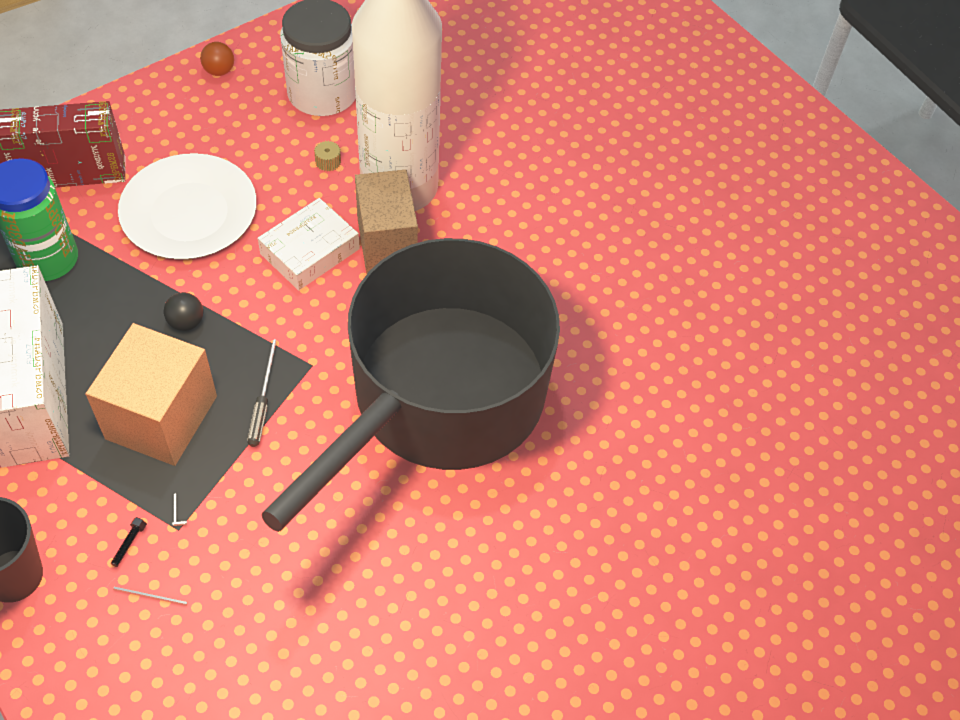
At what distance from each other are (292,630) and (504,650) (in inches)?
7.54

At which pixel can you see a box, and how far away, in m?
(152,394), 1.131 m

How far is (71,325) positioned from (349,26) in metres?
0.447

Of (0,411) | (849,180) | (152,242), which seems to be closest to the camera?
(0,411)

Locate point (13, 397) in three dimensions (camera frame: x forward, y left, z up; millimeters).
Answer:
(1107, 420, -34)

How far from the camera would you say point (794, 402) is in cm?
126.2

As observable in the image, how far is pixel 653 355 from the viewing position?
1.286m

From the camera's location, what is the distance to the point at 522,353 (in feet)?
4.182

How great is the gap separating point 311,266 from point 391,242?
8.9cm

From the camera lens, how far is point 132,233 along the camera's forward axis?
132.3 cm

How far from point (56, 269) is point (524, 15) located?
66.3cm

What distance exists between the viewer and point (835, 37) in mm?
2131

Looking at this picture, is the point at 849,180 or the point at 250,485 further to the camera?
the point at 849,180

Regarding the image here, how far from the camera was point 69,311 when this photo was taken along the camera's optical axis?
1.281m

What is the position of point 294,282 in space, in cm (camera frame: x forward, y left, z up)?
(130.4, 19.7, 8.2)

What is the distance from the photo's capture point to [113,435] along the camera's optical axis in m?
1.185

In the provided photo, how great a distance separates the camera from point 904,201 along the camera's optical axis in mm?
1417

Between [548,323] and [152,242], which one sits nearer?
[548,323]
